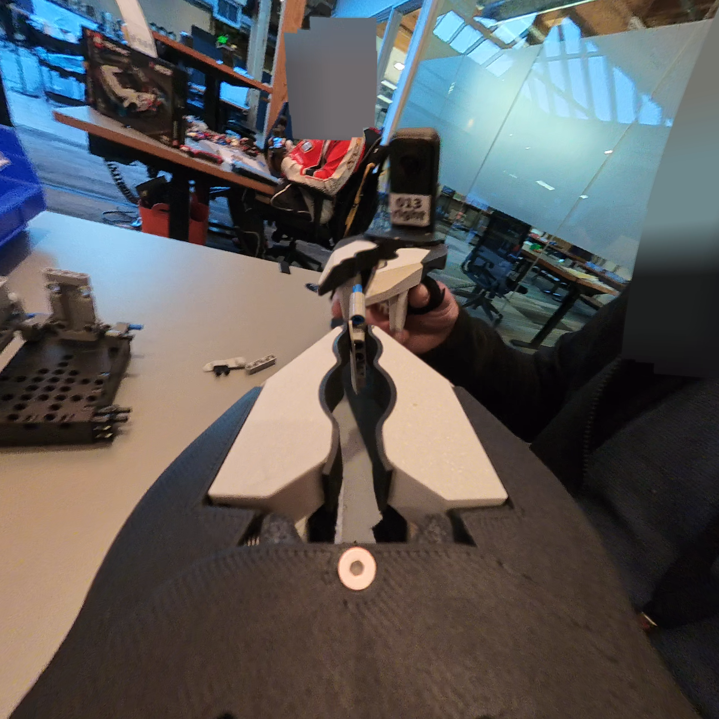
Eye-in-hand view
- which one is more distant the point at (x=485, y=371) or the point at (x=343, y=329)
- the point at (x=485, y=371)
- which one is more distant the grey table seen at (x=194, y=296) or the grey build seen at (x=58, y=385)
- the grey table
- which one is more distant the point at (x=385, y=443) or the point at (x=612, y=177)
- the point at (x=612, y=177)
